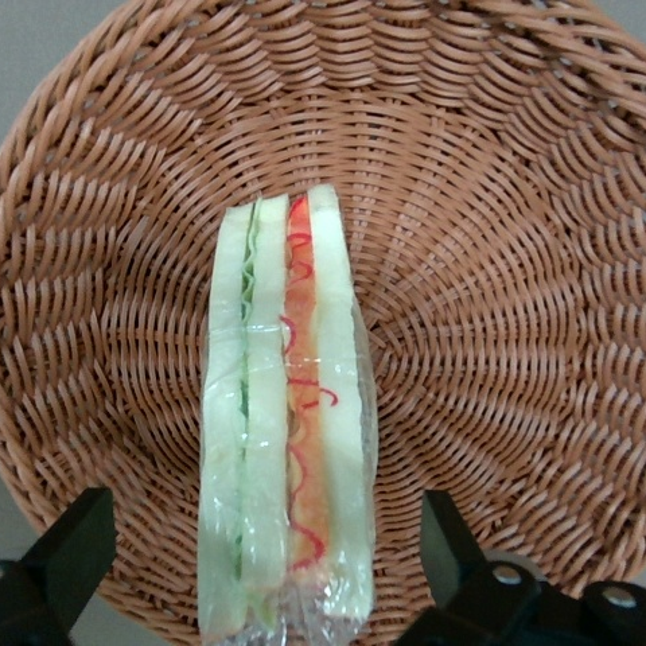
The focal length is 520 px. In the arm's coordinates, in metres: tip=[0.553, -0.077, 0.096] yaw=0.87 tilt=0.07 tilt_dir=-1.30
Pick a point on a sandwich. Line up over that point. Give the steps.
Sandwich: pixel (285, 404)
Going straight down, the gripper lands at: (271, 497)
Error right in the image ≈ 0.005 m
Error up in the image ≈ 0.030 m
Image right, in the arm's axes = (cos(yaw), sin(yaw)) = (cos(0.87), sin(0.87)) = (0.645, 0.764)
Image up, in the arm's axes = (-sin(yaw), cos(yaw)) = (-0.764, 0.645)
Move = error right · image right + error up · image up = 0.005 · (0.645, 0.764) + 0.030 · (-0.764, 0.645) = (-0.020, 0.023) m
Target = tip + move = (0.553, -0.077) + (-0.020, 0.023) = (0.533, -0.054) m
Distance to move = √((-0.020)² + 0.023²) = 0.030 m
Already lined up (within 0.02 m)? 0.030 ≥ 0.02, so no
